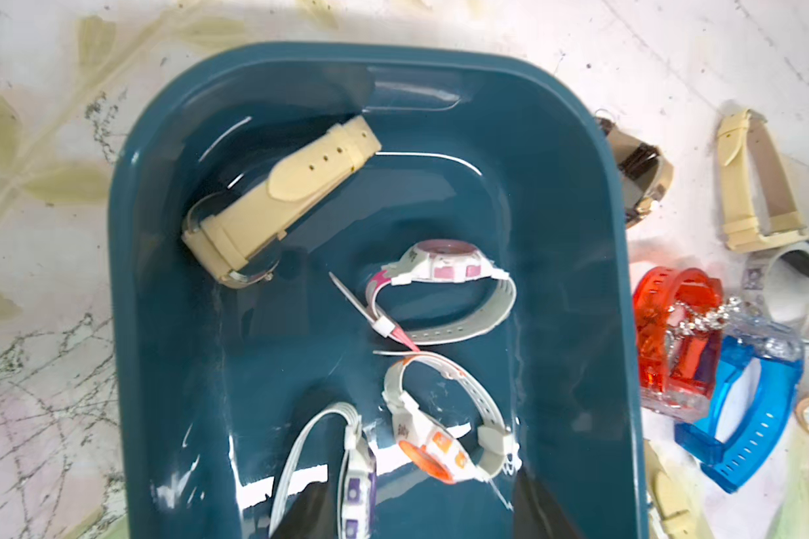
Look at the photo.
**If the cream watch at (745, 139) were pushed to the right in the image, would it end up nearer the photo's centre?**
no

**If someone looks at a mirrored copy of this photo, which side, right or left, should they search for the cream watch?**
left

